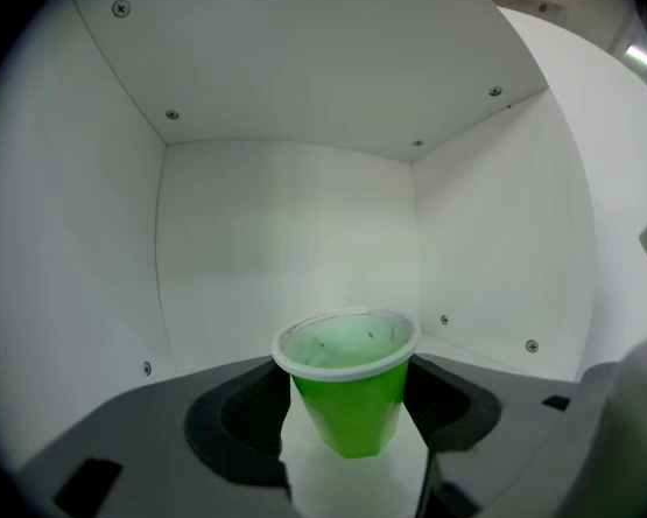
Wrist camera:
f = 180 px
For this image, determine the depth of pixel (357, 306). I need it in centimetres. Leave out the unit.
24
What is the true 3D distance from pixel (408, 279) to pixel (476, 323) (centimetres)? Leave out the unit.
12
Pixel (258, 170): more than 30 cm from the lens or not? Yes or no?
no
Of the two, pixel (252, 315) and pixel (408, 279), which is closest to the camera?
pixel (252, 315)
Pixel (357, 306) to pixel (252, 315), how far (centimetres)? Leave out the unit.
14
does pixel (489, 327) exceed 6.5 cm in distance from the camera
Yes or no?
yes
Looking at this photo, what's the depth of pixel (476, 323) (centimetres)? Leave out the unit.
17
